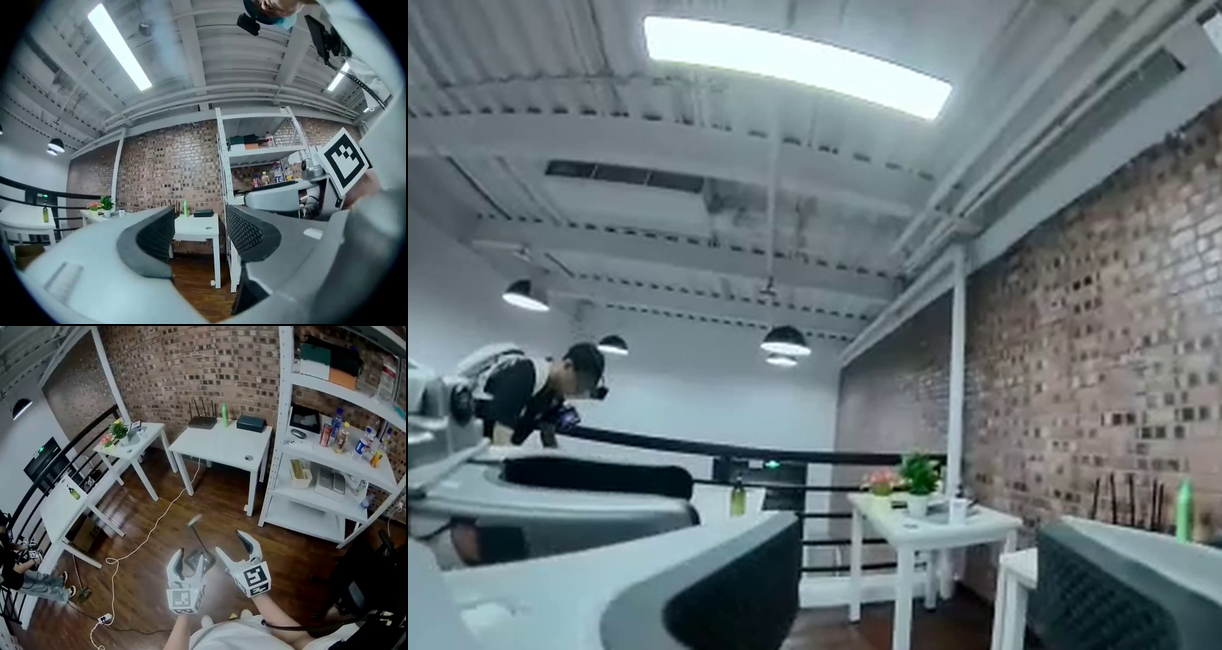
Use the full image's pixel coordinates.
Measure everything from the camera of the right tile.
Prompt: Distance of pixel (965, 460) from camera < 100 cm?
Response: No.

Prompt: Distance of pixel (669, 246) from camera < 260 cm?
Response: No.

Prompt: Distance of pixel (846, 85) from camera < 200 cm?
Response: Yes.

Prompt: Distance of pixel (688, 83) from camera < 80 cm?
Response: No.

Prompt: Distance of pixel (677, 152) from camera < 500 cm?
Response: Yes.

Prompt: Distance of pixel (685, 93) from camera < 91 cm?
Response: No.

